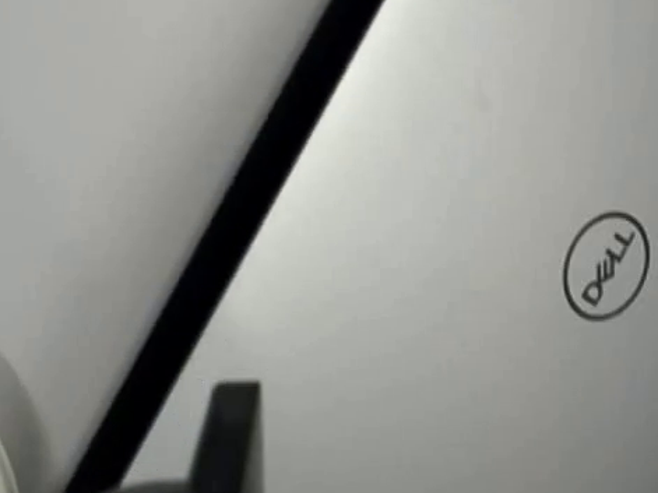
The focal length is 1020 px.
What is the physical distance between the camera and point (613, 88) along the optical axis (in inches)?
12.45

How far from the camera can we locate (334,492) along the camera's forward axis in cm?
29.9

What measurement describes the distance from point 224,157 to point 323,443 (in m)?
0.09

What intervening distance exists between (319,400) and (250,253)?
0.160 feet

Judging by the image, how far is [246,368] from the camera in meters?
0.28

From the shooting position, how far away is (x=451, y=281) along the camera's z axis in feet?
1.00

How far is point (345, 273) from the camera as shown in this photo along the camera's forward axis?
288 millimetres

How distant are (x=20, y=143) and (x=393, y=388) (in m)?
0.13

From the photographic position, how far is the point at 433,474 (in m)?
0.31

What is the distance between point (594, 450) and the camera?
341mm

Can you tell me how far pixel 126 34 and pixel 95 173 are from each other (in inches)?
1.57

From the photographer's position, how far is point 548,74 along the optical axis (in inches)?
12.01

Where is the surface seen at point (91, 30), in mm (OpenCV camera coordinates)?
(-65, -59, 287)

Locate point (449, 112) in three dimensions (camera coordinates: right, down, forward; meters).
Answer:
(0.034, -0.038, 0.293)

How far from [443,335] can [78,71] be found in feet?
0.42

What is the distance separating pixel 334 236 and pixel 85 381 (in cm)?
8.6

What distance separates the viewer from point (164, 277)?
30.5 cm

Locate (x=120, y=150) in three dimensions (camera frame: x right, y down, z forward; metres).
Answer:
(-0.059, -0.027, 0.295)
